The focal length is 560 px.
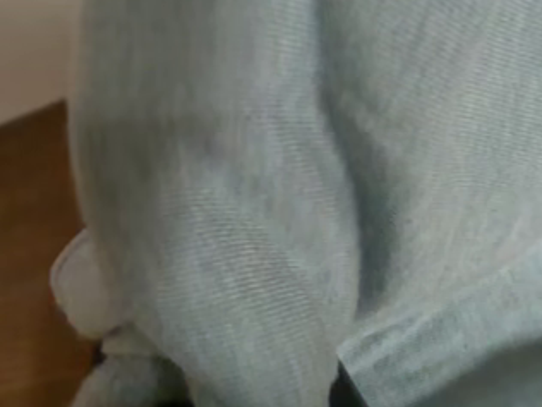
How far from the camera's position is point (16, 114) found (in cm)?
31.2

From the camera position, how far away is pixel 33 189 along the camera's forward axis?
0.315m

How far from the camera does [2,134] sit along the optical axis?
328 millimetres

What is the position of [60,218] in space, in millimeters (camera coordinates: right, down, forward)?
(-115, 8, 306)

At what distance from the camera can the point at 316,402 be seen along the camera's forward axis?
6.9 cm

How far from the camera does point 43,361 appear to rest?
295mm

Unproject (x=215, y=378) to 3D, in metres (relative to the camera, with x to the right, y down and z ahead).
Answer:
(-0.006, 0.020, 0.064)

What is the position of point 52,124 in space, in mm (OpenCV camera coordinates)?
(-127, -46, 319)

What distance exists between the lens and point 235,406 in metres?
0.065

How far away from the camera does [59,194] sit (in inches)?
12.16

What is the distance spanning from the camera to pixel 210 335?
6.4 cm

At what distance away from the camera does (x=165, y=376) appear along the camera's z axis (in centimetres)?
7.2
